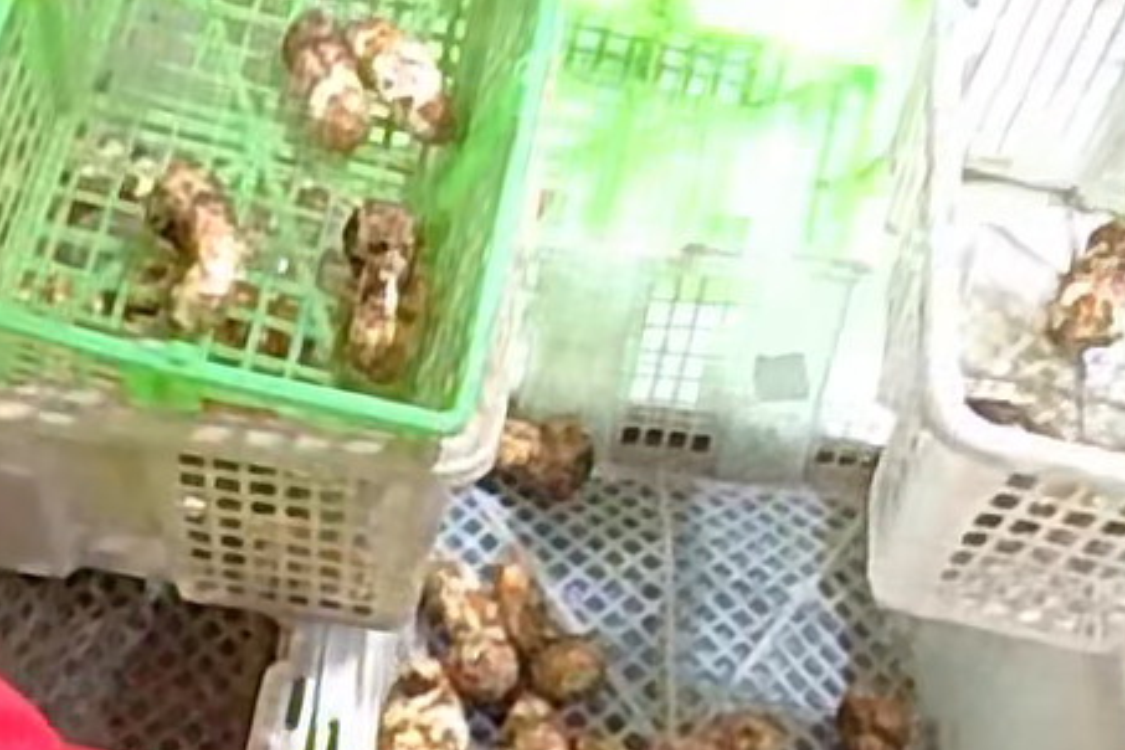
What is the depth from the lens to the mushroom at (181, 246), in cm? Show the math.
Edges: (183, 159), (194, 337)
Actual size across the line of sight ~ 7.4 cm
Size in the image = sqrt((194 - 183)**2 + (337 - 159)**2) = 178 px
Focal length ~ 1650 px
Depth = focal length * actual size / size in the image = 1650 * 7.4 / 178 = 68.6 cm
